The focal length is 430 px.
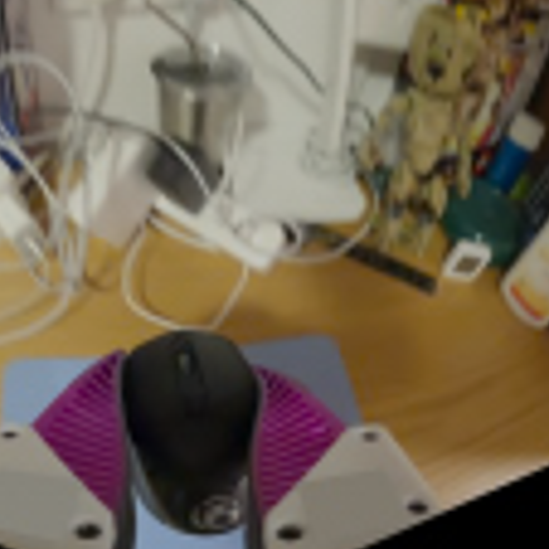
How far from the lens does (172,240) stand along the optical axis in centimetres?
38.7

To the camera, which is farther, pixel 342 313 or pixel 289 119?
pixel 289 119

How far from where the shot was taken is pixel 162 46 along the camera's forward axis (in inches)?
14.49

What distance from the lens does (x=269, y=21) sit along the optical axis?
1.239ft

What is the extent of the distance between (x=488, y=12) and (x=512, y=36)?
5.8 cm

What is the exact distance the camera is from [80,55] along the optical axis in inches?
13.72

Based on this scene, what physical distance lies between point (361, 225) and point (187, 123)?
0.21 meters

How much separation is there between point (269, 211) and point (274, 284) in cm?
7.8

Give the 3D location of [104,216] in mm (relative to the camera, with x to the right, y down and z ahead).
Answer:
(-133, -44, 314)

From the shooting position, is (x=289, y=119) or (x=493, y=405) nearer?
(x=493, y=405)

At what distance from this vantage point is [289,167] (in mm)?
459

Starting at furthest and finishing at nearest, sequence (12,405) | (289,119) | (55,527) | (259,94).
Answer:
1. (289,119)
2. (259,94)
3. (12,405)
4. (55,527)

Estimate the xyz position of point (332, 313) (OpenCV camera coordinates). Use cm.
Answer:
(5.3, 3.6, 37.9)

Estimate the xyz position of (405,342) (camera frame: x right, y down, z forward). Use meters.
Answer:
(0.122, 0.065, 0.376)

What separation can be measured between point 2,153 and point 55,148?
0.254 ft

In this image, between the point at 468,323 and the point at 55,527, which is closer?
the point at 55,527

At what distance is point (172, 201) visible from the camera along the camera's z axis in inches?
14.43

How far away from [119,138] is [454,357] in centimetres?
35.7

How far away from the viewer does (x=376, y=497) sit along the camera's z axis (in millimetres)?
85

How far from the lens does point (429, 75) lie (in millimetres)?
353

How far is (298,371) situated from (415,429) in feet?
0.38

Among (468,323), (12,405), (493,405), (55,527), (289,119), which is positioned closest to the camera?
(55,527)

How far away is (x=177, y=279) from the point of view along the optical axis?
364 mm
